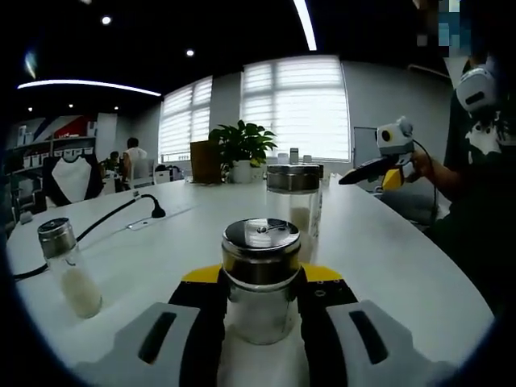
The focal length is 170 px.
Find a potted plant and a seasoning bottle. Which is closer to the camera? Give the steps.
Potted plant: pixel (244, 143), depth ≈ 88.3 cm
Seasoning bottle: pixel (260, 247), depth ≈ 7.2 cm
Depths: 7.2 < 88.3
Closer: seasoning bottle
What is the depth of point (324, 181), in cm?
89.2
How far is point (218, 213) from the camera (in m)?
0.40
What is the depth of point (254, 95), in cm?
249.9
